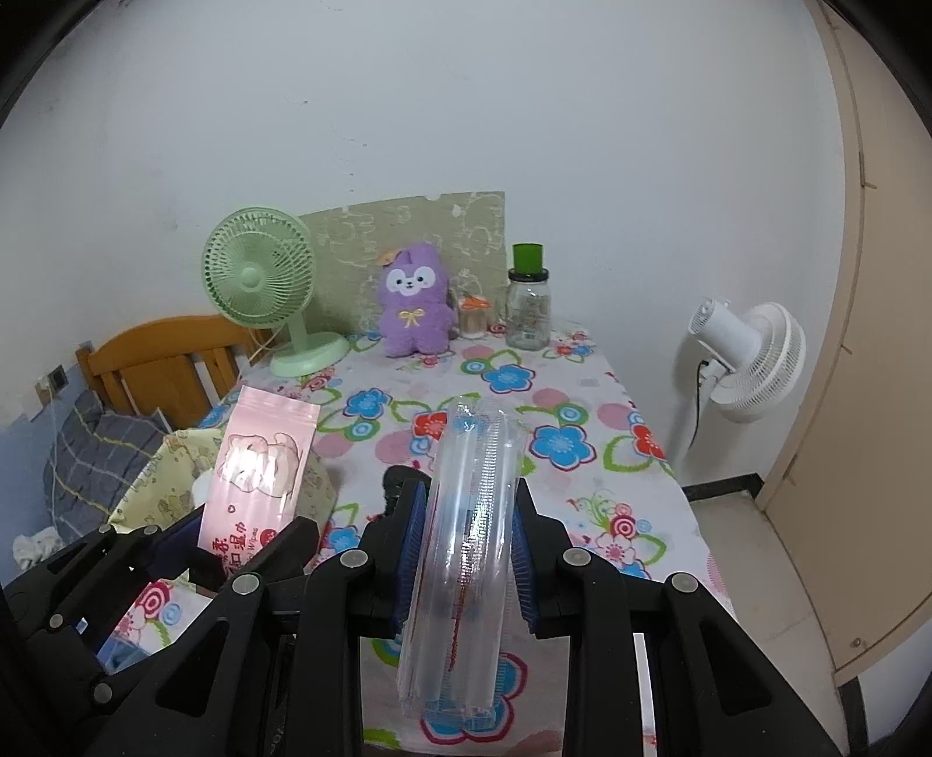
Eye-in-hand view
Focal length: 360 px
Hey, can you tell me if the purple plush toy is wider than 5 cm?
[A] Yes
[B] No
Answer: A
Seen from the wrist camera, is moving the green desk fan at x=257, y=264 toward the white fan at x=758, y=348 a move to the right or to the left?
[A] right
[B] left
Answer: A
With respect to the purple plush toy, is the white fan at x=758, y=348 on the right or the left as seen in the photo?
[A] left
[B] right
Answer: B
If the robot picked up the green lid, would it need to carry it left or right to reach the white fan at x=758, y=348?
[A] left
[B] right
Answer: B
